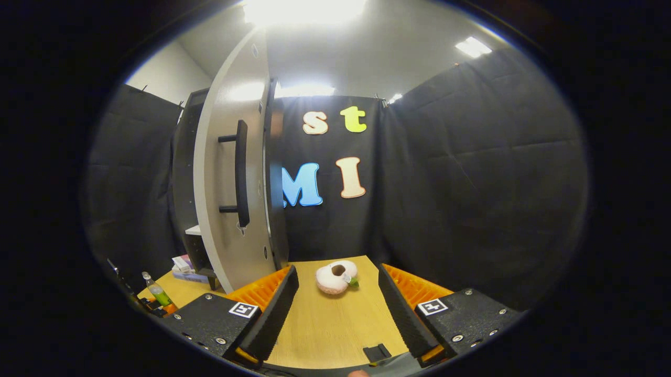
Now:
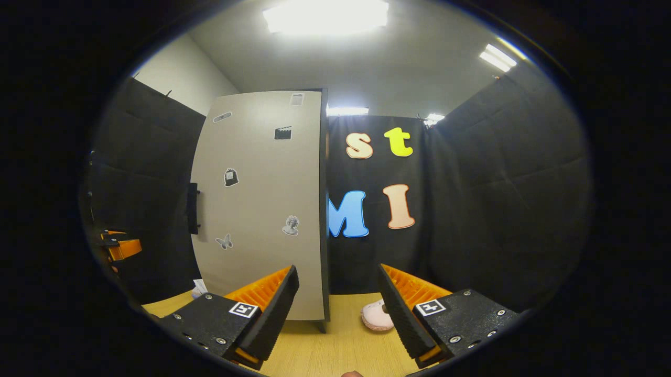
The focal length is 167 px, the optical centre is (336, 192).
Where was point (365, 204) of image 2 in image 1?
[319, 175]
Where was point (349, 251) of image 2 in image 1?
[305, 219]
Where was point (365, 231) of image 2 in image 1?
[319, 200]
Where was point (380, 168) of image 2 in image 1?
[334, 143]
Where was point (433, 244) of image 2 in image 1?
[384, 213]
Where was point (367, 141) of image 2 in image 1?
[323, 119]
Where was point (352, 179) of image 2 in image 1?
[306, 152]
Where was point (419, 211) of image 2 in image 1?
[370, 182]
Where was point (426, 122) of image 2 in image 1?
[384, 102]
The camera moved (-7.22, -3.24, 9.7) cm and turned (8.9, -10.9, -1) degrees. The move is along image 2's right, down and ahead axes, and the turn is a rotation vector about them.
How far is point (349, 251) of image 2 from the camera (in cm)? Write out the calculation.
Same point in image 1: (305, 219)
Lens distortion: too large to triangulate
Depth by eye ≈ 85.2 cm
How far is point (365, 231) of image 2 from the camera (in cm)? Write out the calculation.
Same point in image 1: (319, 200)
Lens distortion: too large to triangulate
Depth by eye ≈ 86.7 cm
